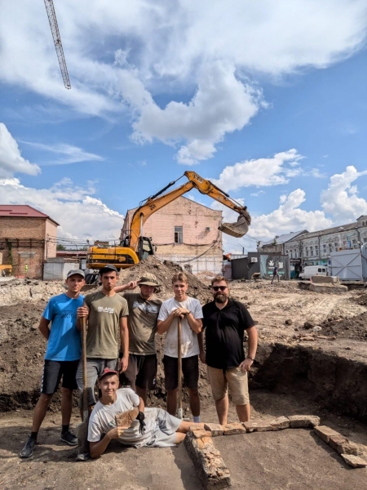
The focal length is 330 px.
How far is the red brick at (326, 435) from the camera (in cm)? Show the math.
Edge pixels: (313, 427), (341, 435)
Real size ≈ 31.9 cm
Apparent size = sqrt((341 - 313)^2 + (435 - 427)^2) = 29 px
Distance from the camera = focal length * real size / apparent size = 330 * 31.9 / 29 = 363.0 cm
